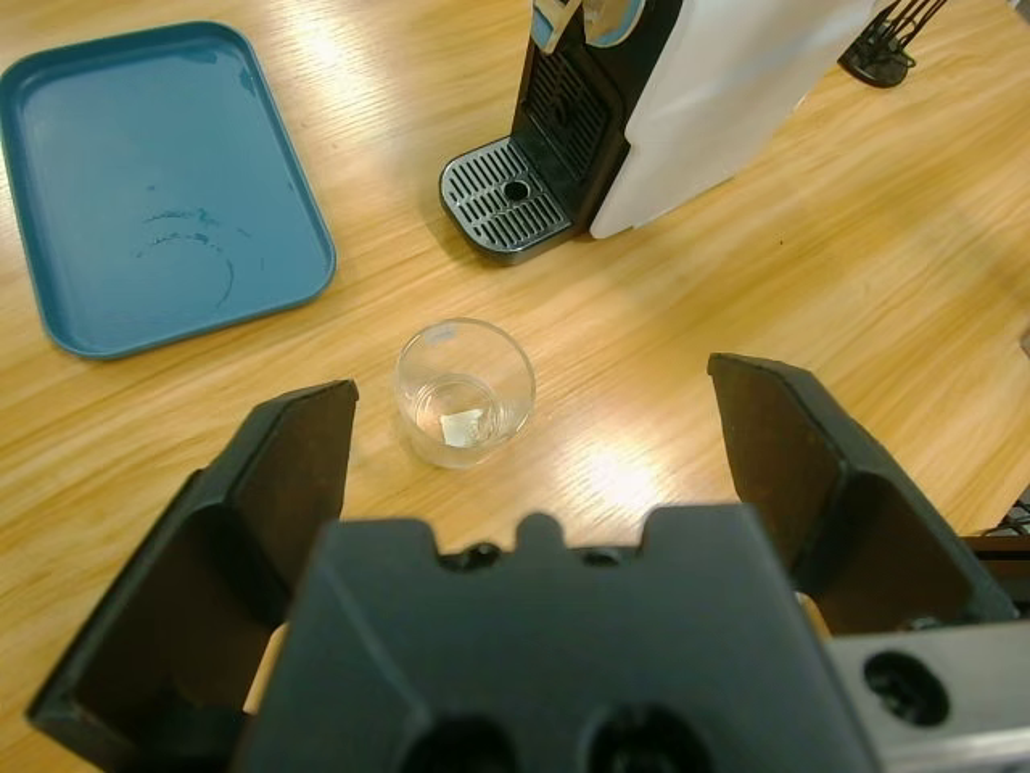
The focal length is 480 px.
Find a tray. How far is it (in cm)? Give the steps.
Location: (169, 218)
Edge pixels: (20, 222), (289, 143)
Apparent span = √((289 − 20)² + (222 − 143)²) = 280 px
Real span ≈ 17.2 cm
Depth = focal length × real span ÷ apparent span = 480 × 17.2 ÷ 280 = 29.5 cm
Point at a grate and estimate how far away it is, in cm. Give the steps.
Location: (499, 200)
Edge pixels: (466, 153), (531, 245)
Apparent span = √((531 − 466)² + (245 − 153)²) = 113 px
Real span ≈ 8.3 cm
Depth = focal length × real span ÷ apparent span = 480 × 8.3 ÷ 113 = 35.3 cm
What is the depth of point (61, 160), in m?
0.30
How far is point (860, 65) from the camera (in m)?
0.50
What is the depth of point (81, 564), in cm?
25.6
